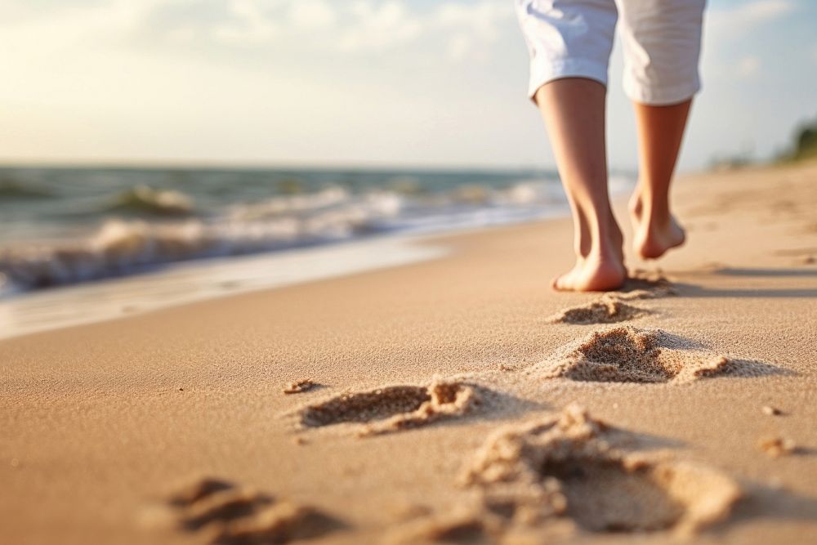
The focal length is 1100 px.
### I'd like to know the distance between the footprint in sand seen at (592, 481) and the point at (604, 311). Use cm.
About 47.3cm apart.

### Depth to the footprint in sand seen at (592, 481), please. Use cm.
Depth: 103.6cm.

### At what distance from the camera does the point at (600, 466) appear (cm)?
Roughly 105.0cm from the viewpoint.

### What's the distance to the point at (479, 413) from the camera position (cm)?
The point at (479, 413) sits about 114.4cm away.

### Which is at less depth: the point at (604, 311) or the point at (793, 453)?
Looks like the point at (793, 453).

